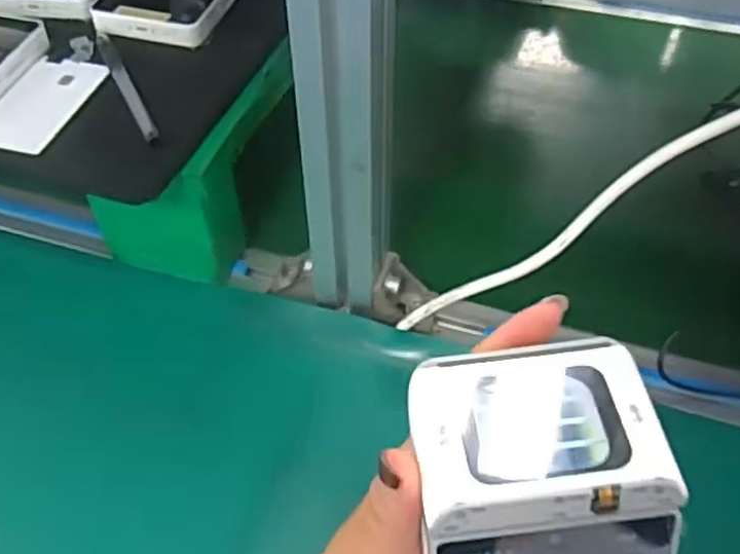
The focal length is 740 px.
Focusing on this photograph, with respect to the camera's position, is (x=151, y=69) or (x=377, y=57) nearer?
(x=377, y=57)

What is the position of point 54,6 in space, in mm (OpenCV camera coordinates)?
(-226, -194, 523)

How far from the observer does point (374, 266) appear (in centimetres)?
46.8

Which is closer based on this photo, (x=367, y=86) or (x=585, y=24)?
(x=367, y=86)

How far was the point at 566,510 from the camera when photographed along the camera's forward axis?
22.5 centimetres

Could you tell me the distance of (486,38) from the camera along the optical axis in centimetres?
83.2

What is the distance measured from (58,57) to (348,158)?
0.801 ft

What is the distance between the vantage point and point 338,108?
0.369 m

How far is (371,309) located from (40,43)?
29.0 cm

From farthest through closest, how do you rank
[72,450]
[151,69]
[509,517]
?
1. [72,450]
2. [151,69]
3. [509,517]

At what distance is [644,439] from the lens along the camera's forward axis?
9.17 inches

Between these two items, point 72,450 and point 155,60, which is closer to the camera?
point 155,60

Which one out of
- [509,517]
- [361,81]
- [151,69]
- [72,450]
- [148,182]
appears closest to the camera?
[509,517]

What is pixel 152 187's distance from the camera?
0.440m

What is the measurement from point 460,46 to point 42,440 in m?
0.631

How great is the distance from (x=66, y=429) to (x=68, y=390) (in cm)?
3.8

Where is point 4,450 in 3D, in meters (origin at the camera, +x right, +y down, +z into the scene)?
(-0.337, 0.160, 0.673)

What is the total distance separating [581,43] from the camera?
2.696 ft

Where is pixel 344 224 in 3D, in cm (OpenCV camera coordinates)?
(-1.5, -3.1, 43.3)

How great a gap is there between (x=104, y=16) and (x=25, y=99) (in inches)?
3.38

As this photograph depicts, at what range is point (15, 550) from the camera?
67.7cm

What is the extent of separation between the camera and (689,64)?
796 millimetres

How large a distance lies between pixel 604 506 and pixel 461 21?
725 mm
